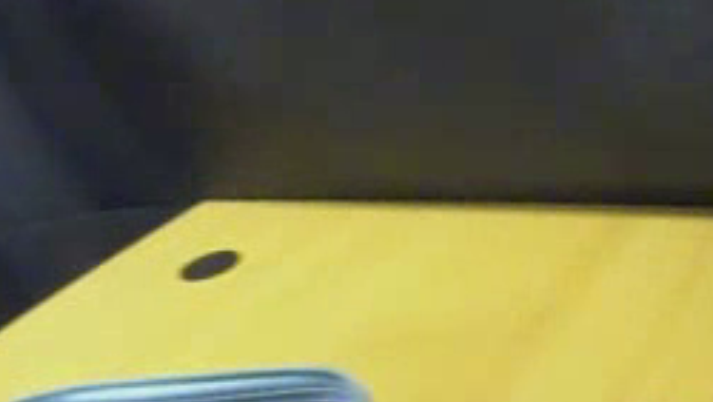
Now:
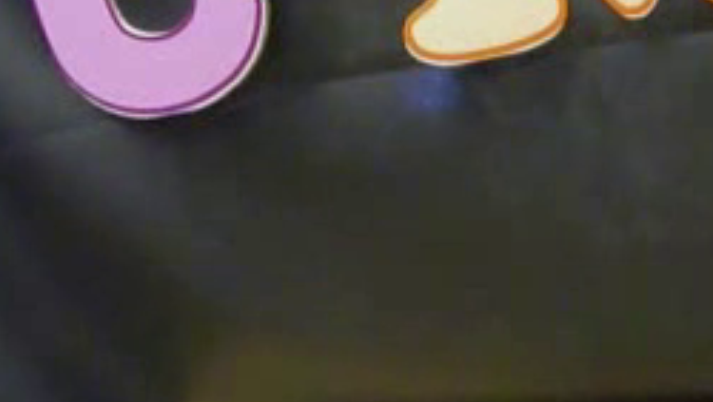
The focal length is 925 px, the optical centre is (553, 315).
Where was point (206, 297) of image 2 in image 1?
[228, 79]
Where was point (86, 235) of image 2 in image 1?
[112, 24]
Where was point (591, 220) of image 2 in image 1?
[623, 0]
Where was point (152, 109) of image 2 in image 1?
out of view
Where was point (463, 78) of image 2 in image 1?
out of view
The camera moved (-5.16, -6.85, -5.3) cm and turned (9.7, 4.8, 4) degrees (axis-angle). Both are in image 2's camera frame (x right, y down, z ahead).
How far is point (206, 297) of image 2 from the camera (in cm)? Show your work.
Match in image 1: (228, 79)
Lens distortion: too large to triangulate
Depth by eye ≈ 89.7 cm
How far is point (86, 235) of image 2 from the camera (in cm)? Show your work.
Match in image 1: (112, 24)
Lens distortion: too large to triangulate
Depth by eye ≈ 91.1 cm
